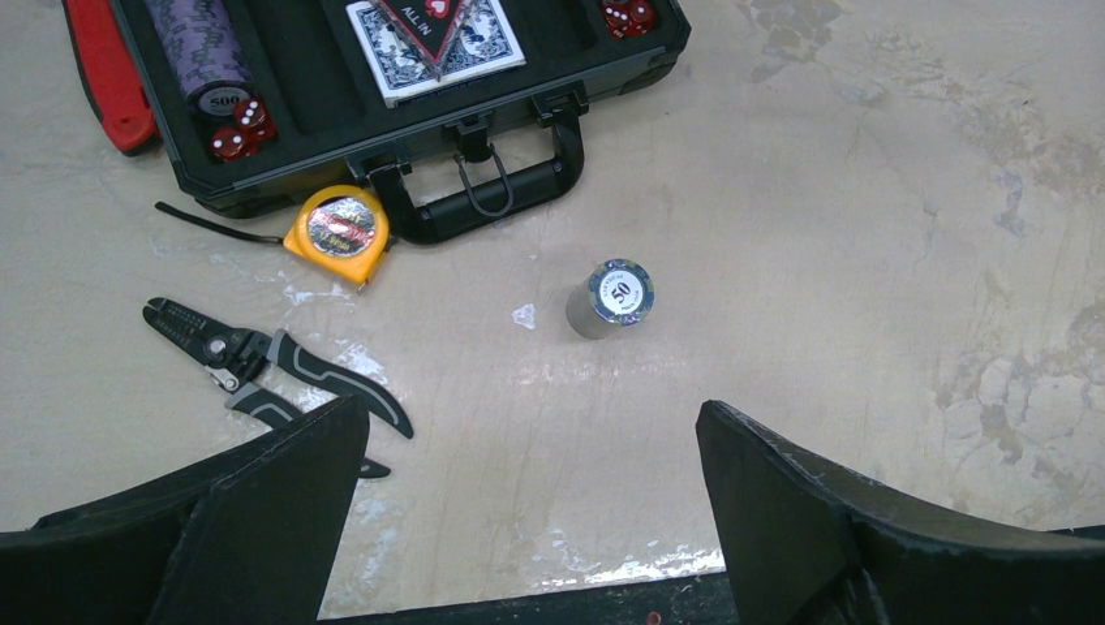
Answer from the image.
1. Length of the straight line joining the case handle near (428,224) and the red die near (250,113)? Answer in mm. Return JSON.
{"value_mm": 118}
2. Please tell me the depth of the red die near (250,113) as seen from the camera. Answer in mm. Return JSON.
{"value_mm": 324}
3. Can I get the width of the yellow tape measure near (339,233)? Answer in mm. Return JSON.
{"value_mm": 56}
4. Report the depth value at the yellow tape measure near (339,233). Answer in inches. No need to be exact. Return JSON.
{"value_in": 14}
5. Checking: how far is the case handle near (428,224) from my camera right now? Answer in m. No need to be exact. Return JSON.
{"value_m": 0.36}
